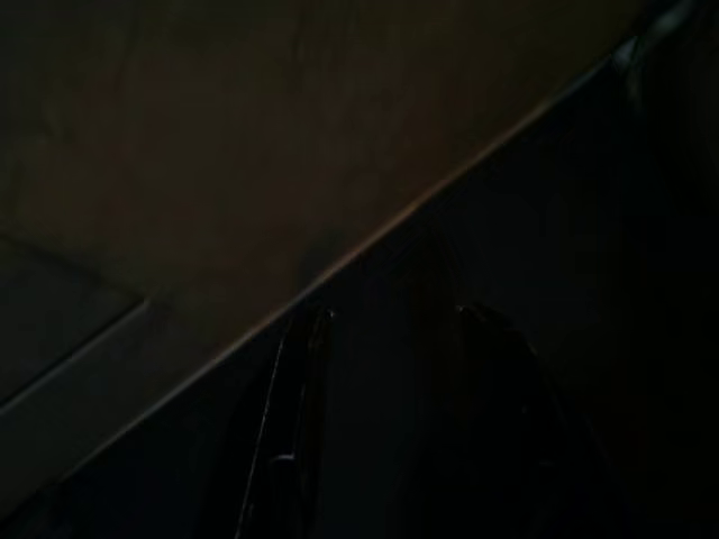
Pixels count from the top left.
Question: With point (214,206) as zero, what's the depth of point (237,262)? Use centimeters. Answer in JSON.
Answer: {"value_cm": 11.1}

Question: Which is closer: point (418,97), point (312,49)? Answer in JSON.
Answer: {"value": "point (312,49)"}

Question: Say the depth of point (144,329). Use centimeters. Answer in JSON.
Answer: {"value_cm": 50.8}

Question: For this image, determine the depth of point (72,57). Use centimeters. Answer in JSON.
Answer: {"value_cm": 24.4}

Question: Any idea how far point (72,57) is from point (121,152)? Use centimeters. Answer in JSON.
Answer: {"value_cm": 7.4}

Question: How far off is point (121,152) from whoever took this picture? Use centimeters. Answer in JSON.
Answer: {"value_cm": 30.9}

